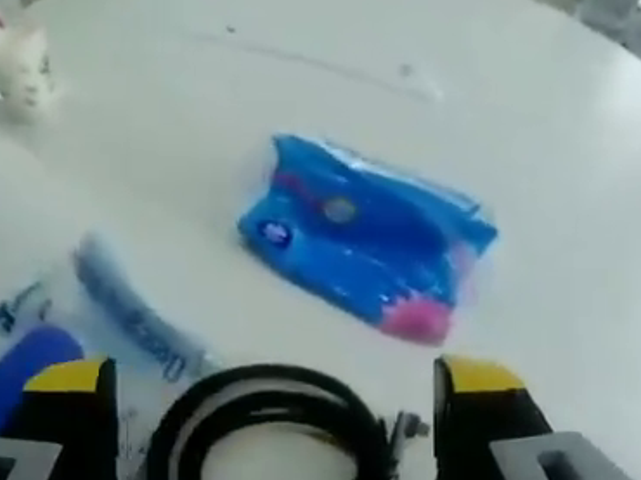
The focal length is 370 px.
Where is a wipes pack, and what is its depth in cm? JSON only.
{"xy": [387, 243], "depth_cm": 19.7}
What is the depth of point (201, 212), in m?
0.232
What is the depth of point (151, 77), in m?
0.332
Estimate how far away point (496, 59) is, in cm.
36.4
